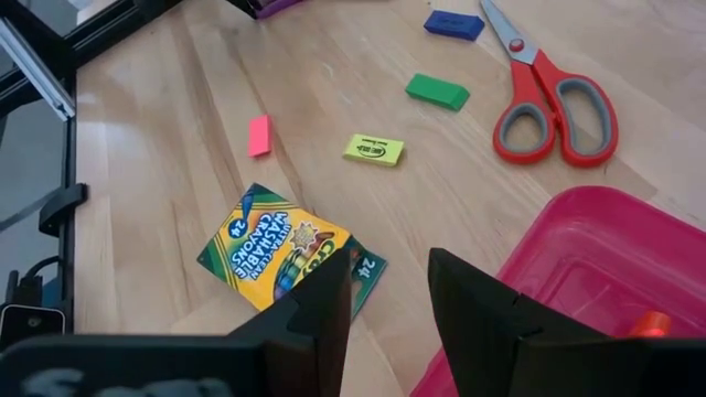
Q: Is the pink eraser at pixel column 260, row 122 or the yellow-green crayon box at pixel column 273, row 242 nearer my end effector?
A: yellow-green crayon box
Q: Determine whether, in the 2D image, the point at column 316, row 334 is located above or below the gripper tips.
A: below
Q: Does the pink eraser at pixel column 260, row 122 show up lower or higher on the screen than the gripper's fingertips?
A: higher
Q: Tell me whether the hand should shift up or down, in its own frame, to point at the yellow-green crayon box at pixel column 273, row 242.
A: down
